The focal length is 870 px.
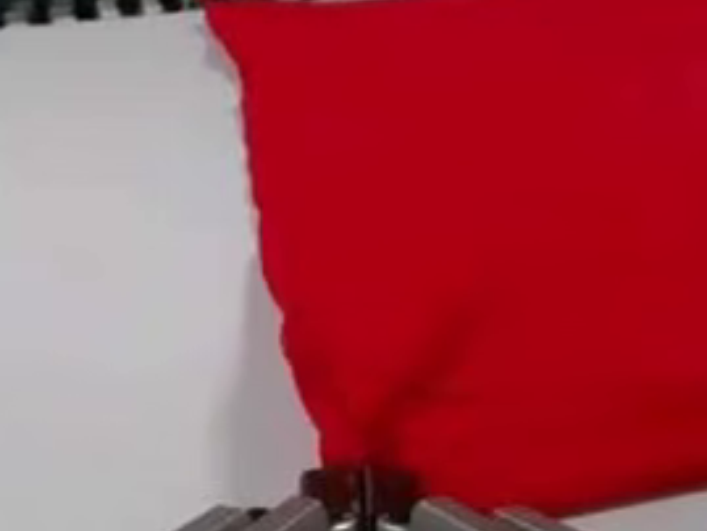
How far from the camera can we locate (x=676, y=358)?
0.902ft

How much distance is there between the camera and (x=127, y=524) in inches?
8.93

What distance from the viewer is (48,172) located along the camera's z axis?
0.402m

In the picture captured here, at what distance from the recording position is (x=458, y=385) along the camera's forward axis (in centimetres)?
26.6

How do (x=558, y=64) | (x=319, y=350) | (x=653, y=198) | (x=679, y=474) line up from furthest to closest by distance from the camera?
(x=558, y=64), (x=653, y=198), (x=319, y=350), (x=679, y=474)

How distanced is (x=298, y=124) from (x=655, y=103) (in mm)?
180

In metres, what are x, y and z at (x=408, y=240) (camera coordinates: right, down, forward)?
(0.021, -0.010, 0.337)

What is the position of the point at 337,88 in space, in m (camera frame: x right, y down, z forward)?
(-0.009, -0.095, 0.467)

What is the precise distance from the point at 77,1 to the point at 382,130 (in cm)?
123.0

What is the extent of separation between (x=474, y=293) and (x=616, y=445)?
0.079 m

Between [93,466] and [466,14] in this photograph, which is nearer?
[93,466]

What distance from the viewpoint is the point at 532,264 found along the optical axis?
1.058 ft

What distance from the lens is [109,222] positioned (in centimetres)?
36.3

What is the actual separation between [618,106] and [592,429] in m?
0.239

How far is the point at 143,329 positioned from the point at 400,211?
117 mm

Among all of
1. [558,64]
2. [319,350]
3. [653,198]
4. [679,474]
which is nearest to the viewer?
[679,474]

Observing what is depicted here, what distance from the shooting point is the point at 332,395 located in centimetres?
26.0

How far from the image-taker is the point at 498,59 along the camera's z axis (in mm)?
500

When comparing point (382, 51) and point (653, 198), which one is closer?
point (653, 198)

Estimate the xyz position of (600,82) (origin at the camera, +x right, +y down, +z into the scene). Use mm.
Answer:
(130, -97, 469)

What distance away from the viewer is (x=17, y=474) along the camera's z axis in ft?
0.793

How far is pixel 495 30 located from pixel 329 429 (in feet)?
1.168

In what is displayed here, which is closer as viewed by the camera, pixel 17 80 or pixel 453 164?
pixel 453 164
